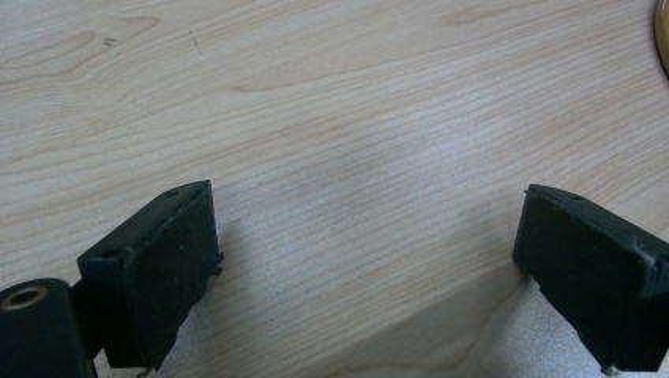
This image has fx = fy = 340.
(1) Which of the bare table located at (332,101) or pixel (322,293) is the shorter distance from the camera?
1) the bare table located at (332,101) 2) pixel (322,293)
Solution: 2
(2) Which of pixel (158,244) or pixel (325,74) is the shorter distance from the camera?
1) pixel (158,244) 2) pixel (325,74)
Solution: 1
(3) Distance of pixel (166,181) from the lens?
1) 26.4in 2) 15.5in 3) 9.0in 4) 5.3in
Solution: 4
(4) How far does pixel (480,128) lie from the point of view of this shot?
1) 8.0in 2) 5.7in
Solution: 2
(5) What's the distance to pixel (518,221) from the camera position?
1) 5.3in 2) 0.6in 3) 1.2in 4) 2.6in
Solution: 1
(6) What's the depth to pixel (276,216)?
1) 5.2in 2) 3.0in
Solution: 1
